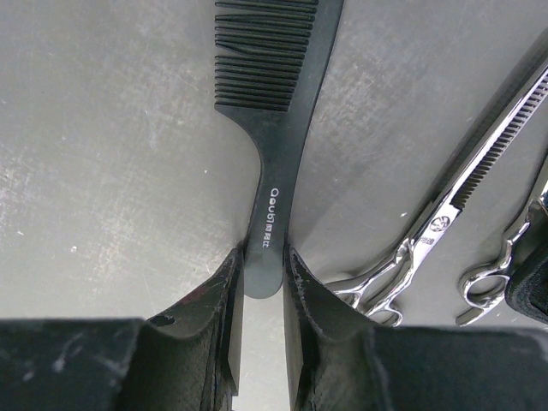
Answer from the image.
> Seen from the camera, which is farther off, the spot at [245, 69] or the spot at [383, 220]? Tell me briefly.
That's the spot at [383, 220].
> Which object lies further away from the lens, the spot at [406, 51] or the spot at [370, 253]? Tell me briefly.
Farther: the spot at [370, 253]
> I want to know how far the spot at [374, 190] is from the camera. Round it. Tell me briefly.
About 0.13 m from the camera.
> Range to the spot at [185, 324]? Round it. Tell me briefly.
About 0.07 m.
